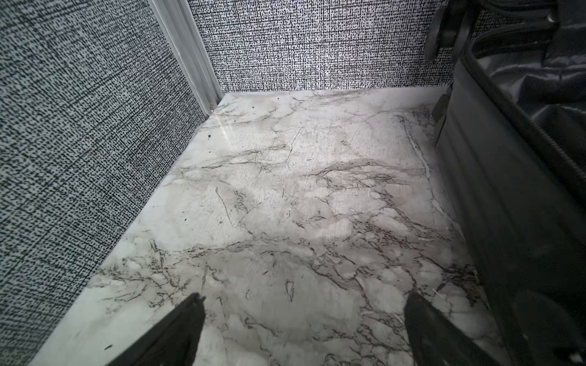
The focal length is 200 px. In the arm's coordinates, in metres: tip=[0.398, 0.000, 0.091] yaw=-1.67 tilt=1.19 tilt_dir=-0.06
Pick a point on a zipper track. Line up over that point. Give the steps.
Zipper track: at (539, 139)
Spot straight below the gripper: (309, 333)
Gap right in the image ≈ 0.129 m
Gap up in the image ≈ 0.063 m
Image right, in the arm's axes = (cos(yaw), sin(yaw)) = (cos(-1.67), sin(-1.67)) = (-0.099, -0.995)
Image up, in the arm's axes = (-sin(yaw), cos(yaw)) = (0.995, -0.099)
Move = gap right · image right + gap up · image up = 0.129 · (-0.099, -0.995) + 0.063 · (0.995, -0.099) = (0.050, -0.135) m
New position = tip + move = (0.398, 0.000) + (0.050, -0.135) = (0.448, -0.135) m
Length of the move = √(0.050² + (-0.135)²) = 0.144 m
Lined up to begin with (within 0.02 m)? 0.144 ≥ 0.02, so no
